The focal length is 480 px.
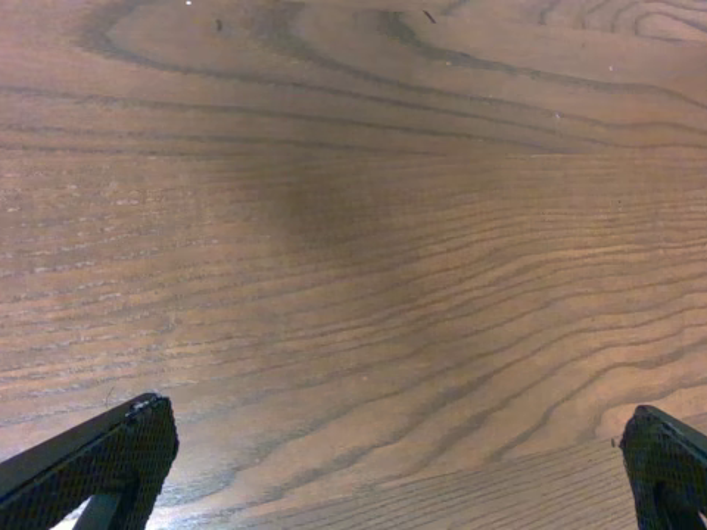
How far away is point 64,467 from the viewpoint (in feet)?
0.24

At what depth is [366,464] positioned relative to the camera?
0.26m

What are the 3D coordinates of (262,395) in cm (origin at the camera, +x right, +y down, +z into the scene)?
(-4.7, 6.9, 25.7)

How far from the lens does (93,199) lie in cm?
25.3

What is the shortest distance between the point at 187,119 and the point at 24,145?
0.08 m

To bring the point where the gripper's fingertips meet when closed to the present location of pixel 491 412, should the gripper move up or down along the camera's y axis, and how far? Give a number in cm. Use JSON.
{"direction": "down", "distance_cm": 5.5}

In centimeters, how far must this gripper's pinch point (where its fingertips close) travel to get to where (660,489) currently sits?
4.9

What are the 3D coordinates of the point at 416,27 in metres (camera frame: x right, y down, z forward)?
(0.041, -0.155, 0.307)

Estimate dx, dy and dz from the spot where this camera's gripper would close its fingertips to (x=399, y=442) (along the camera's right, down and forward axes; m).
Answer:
(0.018, 0.066, 0.173)

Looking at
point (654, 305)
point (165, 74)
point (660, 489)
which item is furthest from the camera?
point (654, 305)

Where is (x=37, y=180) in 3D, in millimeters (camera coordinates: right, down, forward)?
(-155, -42, 249)

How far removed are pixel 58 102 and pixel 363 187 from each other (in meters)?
0.16

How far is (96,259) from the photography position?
249 millimetres

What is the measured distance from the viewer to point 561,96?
32.6cm

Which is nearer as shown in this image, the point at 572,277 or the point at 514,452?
the point at 514,452

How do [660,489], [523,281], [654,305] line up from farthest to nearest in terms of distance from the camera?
1. [654,305]
2. [523,281]
3. [660,489]

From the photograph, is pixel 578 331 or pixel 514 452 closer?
pixel 514 452

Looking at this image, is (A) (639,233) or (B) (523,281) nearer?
(B) (523,281)

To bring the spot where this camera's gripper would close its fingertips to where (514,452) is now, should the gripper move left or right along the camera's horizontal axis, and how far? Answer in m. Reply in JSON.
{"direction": "right", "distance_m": 0.090}

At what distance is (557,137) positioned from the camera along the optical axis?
1.050ft

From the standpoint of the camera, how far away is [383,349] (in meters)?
0.27

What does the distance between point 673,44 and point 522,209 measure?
0.21 m

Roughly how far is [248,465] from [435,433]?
4.08 inches

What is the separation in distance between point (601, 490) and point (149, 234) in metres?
0.31

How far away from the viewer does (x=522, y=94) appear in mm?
318

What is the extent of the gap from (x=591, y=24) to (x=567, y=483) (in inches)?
12.79

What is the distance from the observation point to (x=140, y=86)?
0.27 meters
